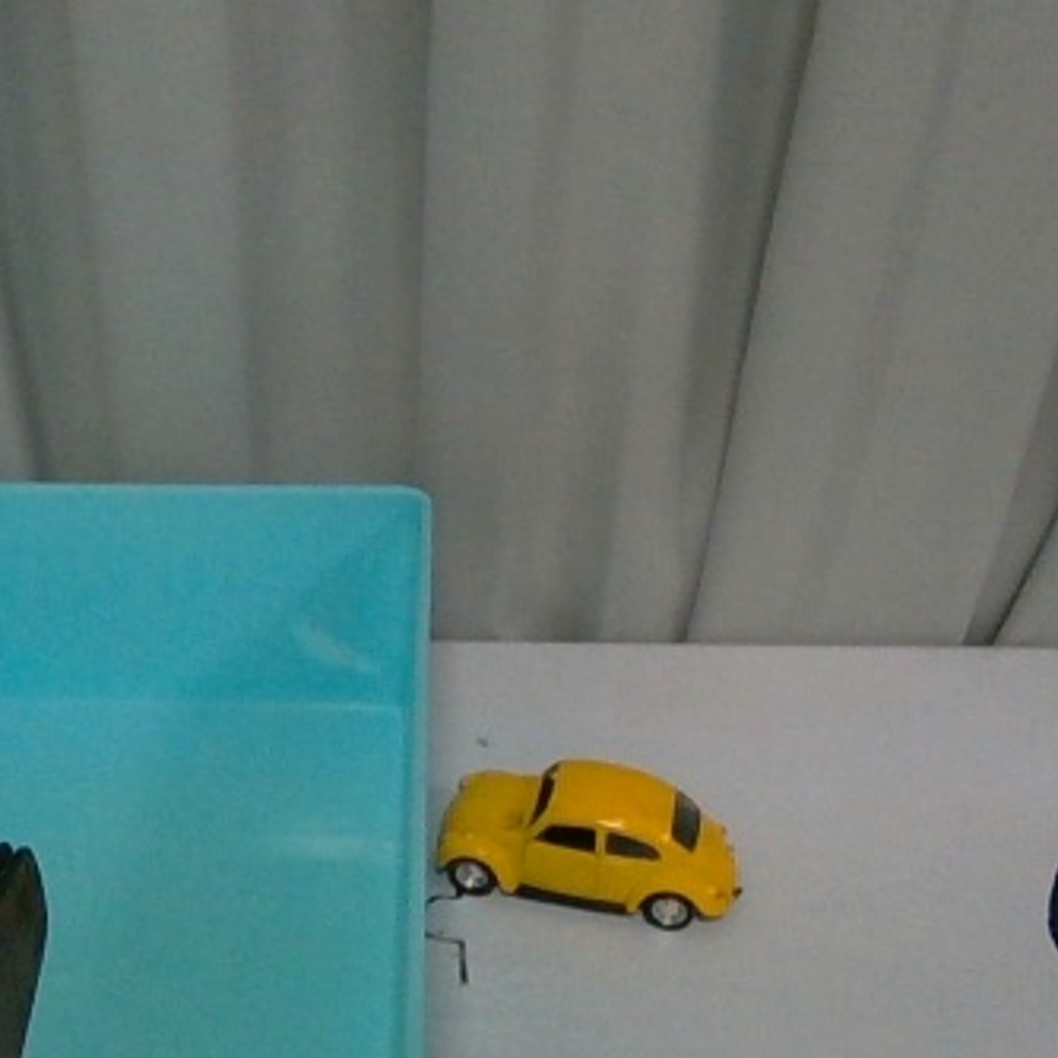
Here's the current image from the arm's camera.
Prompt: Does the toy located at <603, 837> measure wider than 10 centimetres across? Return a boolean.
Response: False

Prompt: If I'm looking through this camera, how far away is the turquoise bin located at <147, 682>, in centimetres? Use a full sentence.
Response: The turquoise bin located at <147, 682> is at a depth of 53.8 centimetres.

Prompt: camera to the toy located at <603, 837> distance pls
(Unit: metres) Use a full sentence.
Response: Seen from the camera, the toy located at <603, 837> lies at a depth of 0.432 metres.

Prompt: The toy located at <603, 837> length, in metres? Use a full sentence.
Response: A ruler laid along the toy located at <603, 837> would read about 0.104 metres.

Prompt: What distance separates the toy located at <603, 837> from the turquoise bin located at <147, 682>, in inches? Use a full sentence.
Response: The distance from the toy located at <603, 837> to the turquoise bin located at <147, 682> is 8.4 inches.

